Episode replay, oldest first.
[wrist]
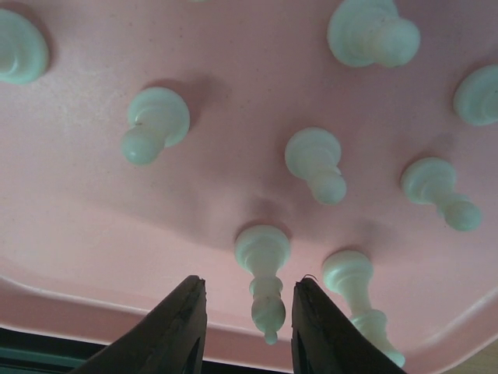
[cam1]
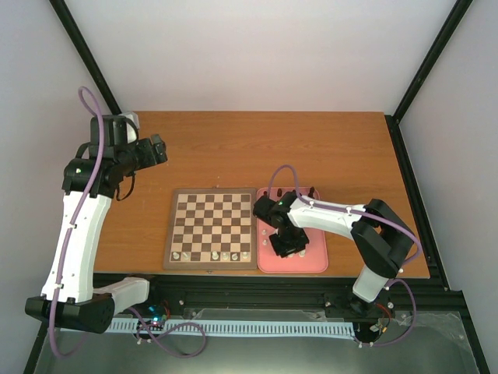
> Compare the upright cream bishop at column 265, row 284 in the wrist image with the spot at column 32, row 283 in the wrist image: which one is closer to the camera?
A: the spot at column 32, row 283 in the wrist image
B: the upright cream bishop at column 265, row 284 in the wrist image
B: the upright cream bishop at column 265, row 284 in the wrist image
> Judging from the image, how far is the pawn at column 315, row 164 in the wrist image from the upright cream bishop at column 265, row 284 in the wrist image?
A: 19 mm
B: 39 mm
B: 39 mm
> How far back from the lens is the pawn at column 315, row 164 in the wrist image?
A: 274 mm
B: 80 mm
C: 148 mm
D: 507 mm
B: 80 mm
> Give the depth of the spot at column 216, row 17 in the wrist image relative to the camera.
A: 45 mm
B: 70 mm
B: 70 mm
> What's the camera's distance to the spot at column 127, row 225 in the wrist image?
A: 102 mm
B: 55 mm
A: 102 mm
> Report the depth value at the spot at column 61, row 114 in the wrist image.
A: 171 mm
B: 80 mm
B: 80 mm
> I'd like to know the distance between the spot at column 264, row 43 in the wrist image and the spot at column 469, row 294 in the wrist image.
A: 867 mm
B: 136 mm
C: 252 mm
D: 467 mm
B: 136 mm
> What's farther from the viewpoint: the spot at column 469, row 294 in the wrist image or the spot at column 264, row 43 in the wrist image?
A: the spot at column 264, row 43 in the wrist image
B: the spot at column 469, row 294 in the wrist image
B: the spot at column 469, row 294 in the wrist image
